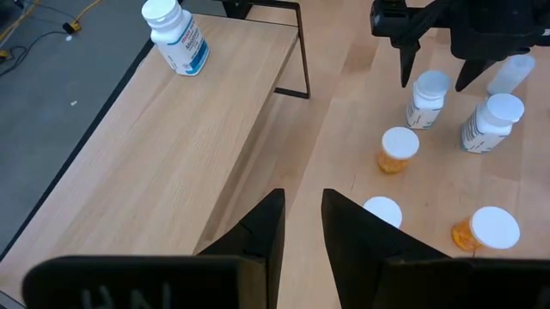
> How far should the jaws open to grab the toppled white bottle at pixel x=432, y=84? In centimetres, please.
Approximately 4.2 cm.
> I'd like the real length of the toppled white bottle at pixel x=432, y=84, please. In centimetres, please.
Approximately 8.9 cm.
> Next, the distance between the white cap at pixel x=493, y=224 and the toppled white bottle at pixel x=432, y=84. In centimetres, please.
Approximately 18.5 cm.
